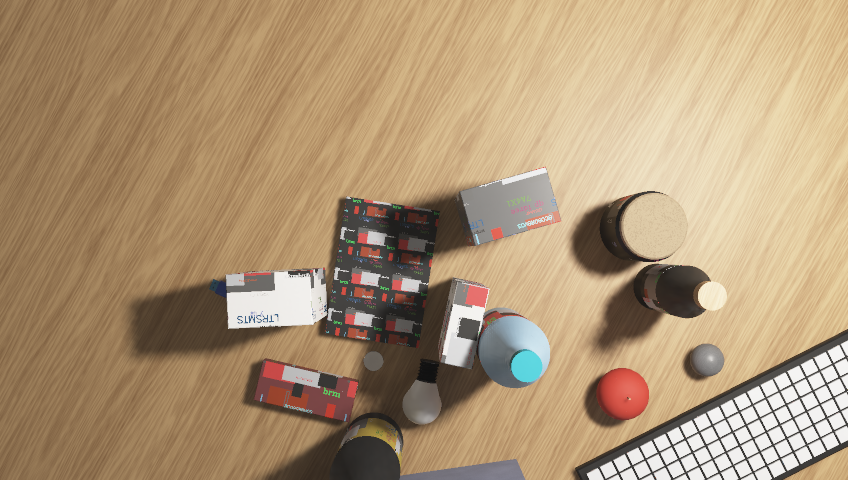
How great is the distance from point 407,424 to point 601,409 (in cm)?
24.9

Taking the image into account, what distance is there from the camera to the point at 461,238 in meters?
1.20

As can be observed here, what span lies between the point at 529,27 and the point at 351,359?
484 mm

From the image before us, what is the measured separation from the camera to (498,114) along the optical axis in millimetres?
1199

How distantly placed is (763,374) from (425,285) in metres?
0.44

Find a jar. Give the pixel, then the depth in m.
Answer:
(644, 227), 1.074 m

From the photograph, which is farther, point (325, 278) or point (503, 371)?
point (325, 278)

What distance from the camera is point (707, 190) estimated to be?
1.20 m

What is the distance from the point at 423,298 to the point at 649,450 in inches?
13.53

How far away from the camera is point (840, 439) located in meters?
1.18

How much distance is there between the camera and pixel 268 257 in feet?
3.93

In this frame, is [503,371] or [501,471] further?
[501,471]

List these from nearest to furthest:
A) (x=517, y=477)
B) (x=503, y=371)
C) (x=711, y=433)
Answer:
1. (x=503, y=371)
2. (x=517, y=477)
3. (x=711, y=433)

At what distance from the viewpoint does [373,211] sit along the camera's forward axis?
118.1 centimetres

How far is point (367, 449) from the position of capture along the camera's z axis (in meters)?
1.00

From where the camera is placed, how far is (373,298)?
118.0cm

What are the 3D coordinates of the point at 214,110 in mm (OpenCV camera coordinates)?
(-269, -166, 1199)

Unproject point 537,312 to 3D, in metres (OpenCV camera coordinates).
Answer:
(0.146, 0.093, 1.196)
